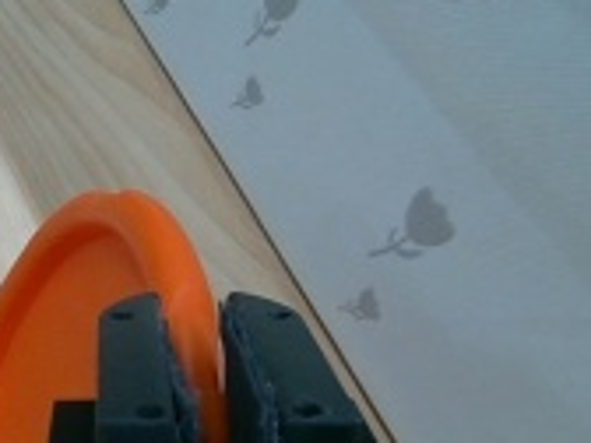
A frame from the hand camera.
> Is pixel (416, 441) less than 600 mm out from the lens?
yes
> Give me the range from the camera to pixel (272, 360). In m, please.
0.093 m
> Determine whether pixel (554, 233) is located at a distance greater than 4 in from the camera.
yes
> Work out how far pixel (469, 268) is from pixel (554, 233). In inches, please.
1.2 in
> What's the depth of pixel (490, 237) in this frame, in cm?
22.9 cm
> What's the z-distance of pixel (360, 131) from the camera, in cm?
26.1 cm
